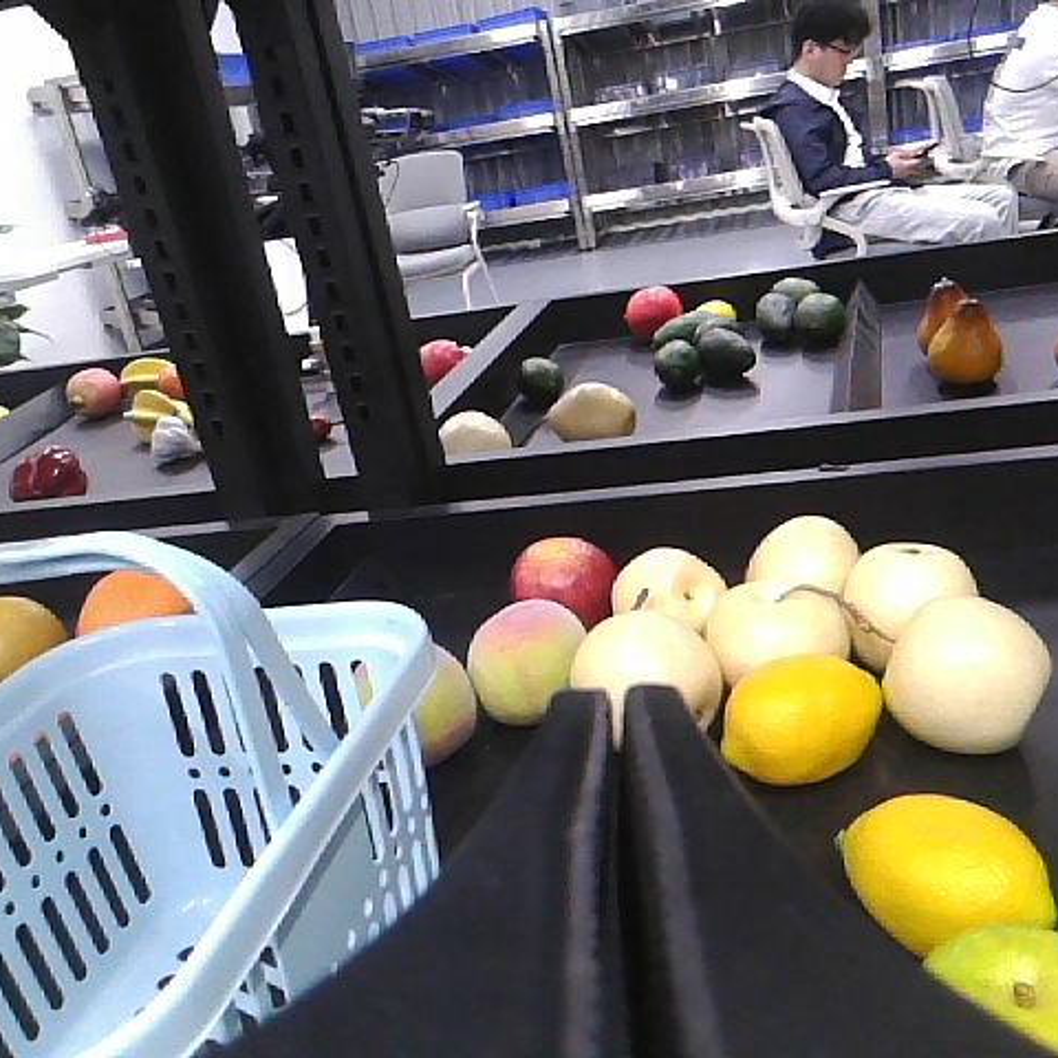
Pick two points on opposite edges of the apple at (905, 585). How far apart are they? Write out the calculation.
True span ≈ 7.9 cm
Endpoints: (851, 631), (949, 548)
Apparent span = sqrt((949 - 851)^2 + (631 - 548)^2) = 128 px
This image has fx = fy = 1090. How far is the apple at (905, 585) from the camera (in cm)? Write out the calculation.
Distance = focal length * true span / apparent span = 1090 * 7.9 / 128 = 67.3 cm
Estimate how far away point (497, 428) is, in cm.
106.8
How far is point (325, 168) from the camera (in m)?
0.803
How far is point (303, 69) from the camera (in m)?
0.780
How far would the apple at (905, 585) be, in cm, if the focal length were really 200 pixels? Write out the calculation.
Distance = focal length * true span / apparent span = 200 * 7.9 / 128 = 12.3 cm
